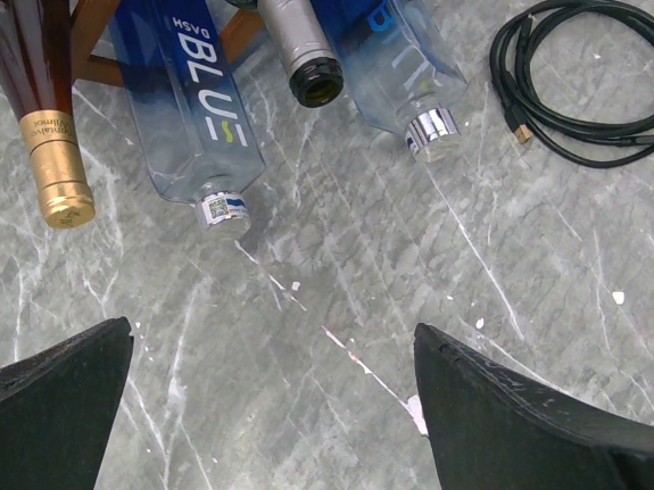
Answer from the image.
Input: If a hand at the photo's centre reaches for the blue bottle at (203, 156), does it go right or left?
A. left B. right
Output: A
Input: A person facing toward the camera: which side of the blue bottle at (203, 156) is the wine bottle at (22, 27) on for them, right or left?
A. right B. left
Output: A
Input: If you swept your eyes down from the top edge of the picture, which of the blue bottle at (203, 156) or the wine bottle at (22, 27) would you come to first?
A. the wine bottle B. the blue bottle
Output: A
Input: If a spotlight crossed the photo starting at the right edge, would it light the wine bottle at (22, 27) after or before lighting the centre?
A. before B. after
Output: B
